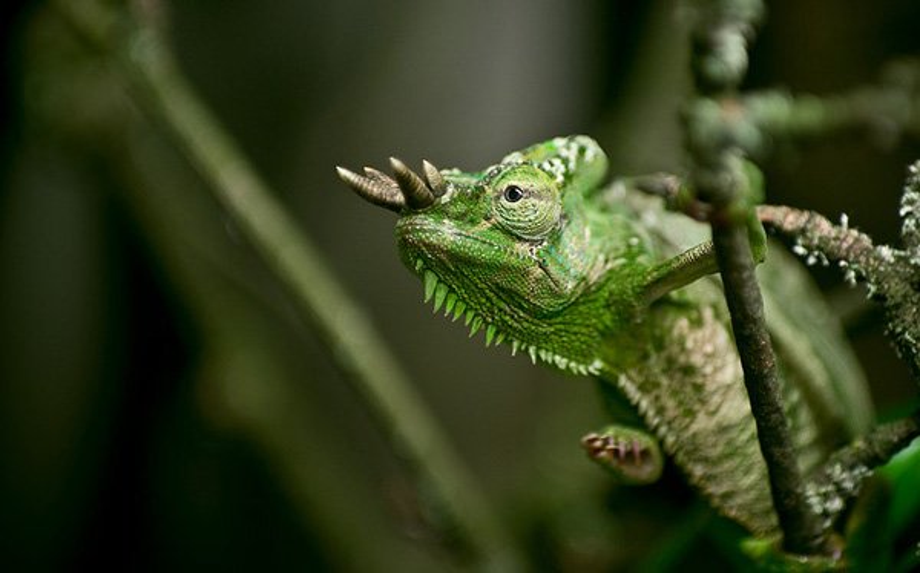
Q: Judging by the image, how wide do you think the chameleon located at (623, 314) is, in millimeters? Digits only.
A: 47
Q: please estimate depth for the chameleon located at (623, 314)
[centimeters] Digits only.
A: 29.1
